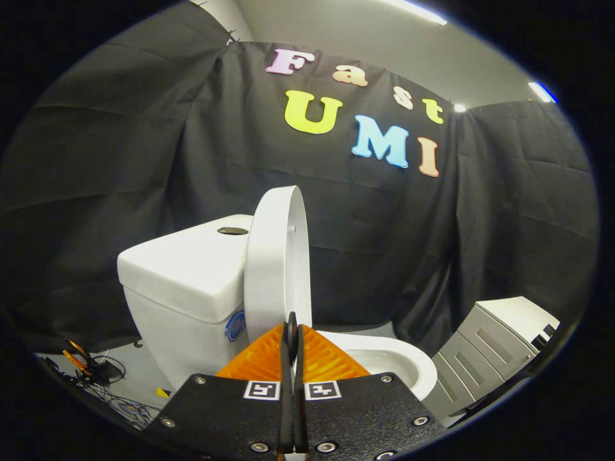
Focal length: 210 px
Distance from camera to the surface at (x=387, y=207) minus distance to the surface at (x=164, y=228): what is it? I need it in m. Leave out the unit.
0.254
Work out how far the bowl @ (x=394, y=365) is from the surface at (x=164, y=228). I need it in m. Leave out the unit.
1.178
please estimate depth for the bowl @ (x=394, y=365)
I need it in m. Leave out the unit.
0.445
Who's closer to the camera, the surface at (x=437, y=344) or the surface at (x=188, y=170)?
surface at (x=188, y=170)
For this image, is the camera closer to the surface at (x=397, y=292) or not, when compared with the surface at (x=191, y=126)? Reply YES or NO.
NO
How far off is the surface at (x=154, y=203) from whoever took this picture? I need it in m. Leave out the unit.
0.771
